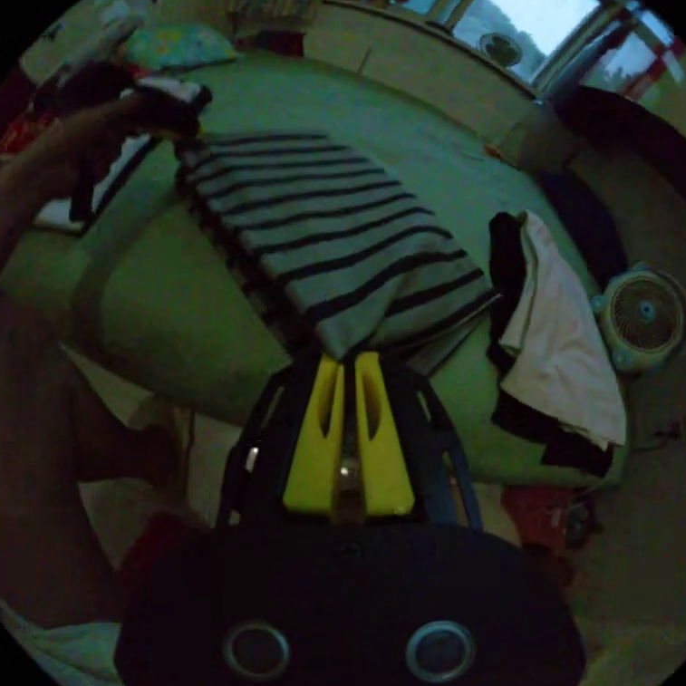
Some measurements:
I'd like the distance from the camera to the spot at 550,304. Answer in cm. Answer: 30 cm
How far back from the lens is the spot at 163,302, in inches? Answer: 9 in
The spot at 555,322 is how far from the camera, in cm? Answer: 30 cm
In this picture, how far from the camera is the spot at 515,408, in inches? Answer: 12 in
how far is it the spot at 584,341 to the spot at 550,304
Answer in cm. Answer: 11 cm
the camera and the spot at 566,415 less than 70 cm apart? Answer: Yep
